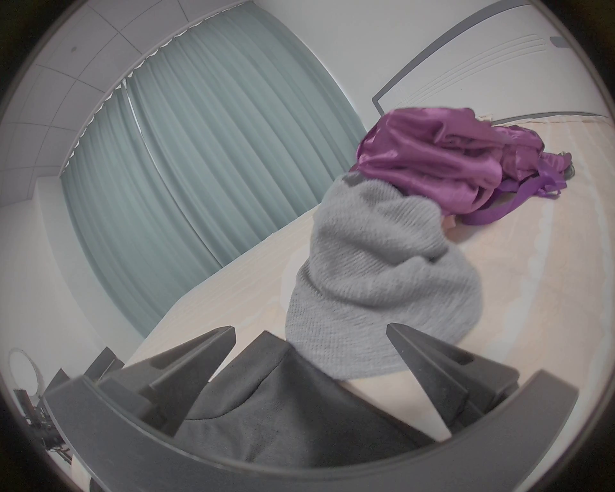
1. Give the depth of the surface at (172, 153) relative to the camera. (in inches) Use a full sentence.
The camera sees the surface at (172, 153) at a depth of 40.7 inches.
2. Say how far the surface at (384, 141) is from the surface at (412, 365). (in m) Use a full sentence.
The actual distance between the surface at (384, 141) and the surface at (412, 365) is close to 0.162 meters.
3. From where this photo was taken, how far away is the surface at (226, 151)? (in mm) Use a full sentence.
The estimated depth of the surface at (226, 151) from the camera is 1116 millimeters.
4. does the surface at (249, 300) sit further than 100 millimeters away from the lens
yes
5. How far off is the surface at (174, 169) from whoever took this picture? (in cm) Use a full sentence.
Along the camera's viewing axis, the surface at (174, 169) is 107.3 centimeters out.
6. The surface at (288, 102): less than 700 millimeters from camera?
no
